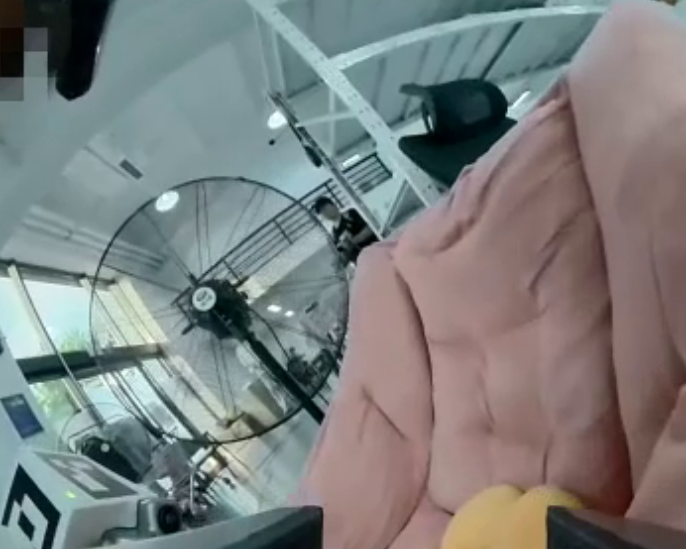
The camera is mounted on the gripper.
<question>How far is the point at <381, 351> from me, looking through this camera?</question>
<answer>The camera depth at the point at <381, 351> is 520 mm.</answer>
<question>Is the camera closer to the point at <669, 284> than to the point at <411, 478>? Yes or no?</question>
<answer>yes</answer>
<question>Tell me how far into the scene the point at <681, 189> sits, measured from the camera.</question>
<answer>The camera depth at the point at <681, 189> is 87 mm.</answer>
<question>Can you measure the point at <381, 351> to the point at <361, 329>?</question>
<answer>The point at <381, 351> and the point at <361, 329> sit about 61 mm from each other.</answer>
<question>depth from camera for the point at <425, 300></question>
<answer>The camera is separated from the point at <425, 300> by 477 mm.</answer>
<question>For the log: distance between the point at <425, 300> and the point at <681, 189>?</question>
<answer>As the crow flies, the point at <425, 300> to the point at <681, 189> is 402 mm.</answer>
